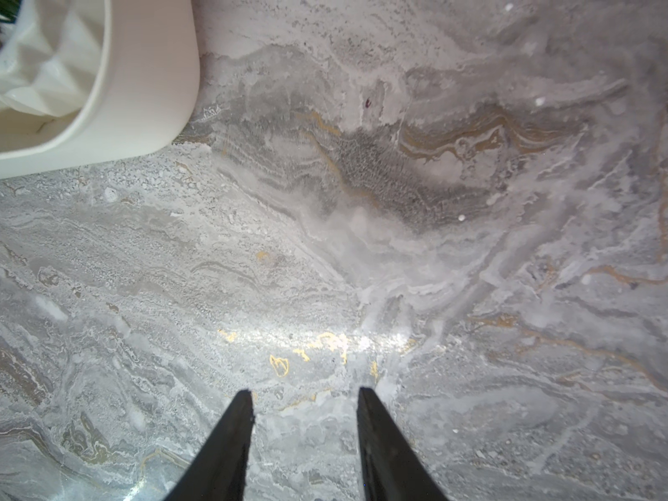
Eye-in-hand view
I need the distance from the fingertips to the ribbed pot near x=43, y=64.
0.157 m.
